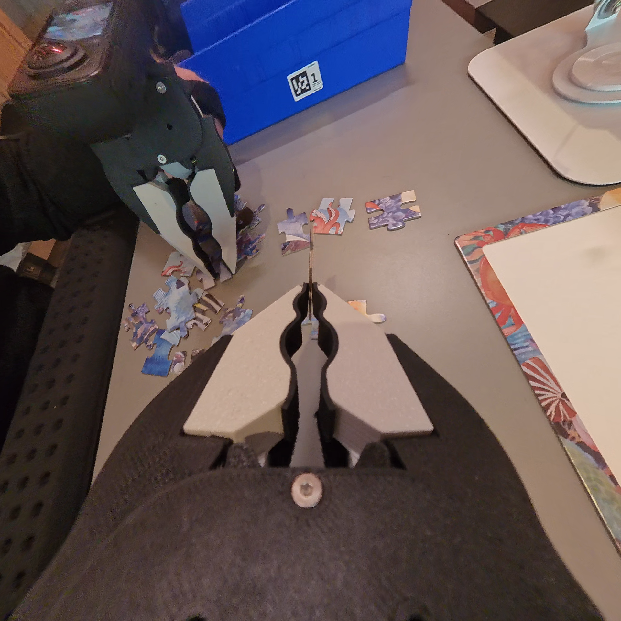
Prompt: The surface at [472, 299] vs the surface at [191, 240]: is the first one nearer the camera? Return a boolean.
Response: true

Prompt: What depth does the camera see the puzzle tray at [514, 319] at?
Response: 7.2 inches

Prompt: What's the z-distance of the grey table at [386, 161] from the camera?
Response: 11.0 inches

Prompt: Between the surface at [341, 143] and the blue bin at [302, 43], how far is it?
Response: 4.5 inches

Prompt: I'm trying to tell which is farther from the camera, the surface at [84, 401] or the blue bin at [302, 43].
Response: the blue bin at [302, 43]

Prompt: Using depth, how far is the surface at [191, 240] from the surface at [502, 556]?
Response: 10.2 inches

Prompt: If I drew a straight line from the grey table at [386, 161] to the puzzle tray at [514, 319], how long would it be?
Response: 8.0 inches

Prompt: What's the spatial distance between the surface at [471, 292] and the surface at [84, 401]?
Response: 14.1 inches

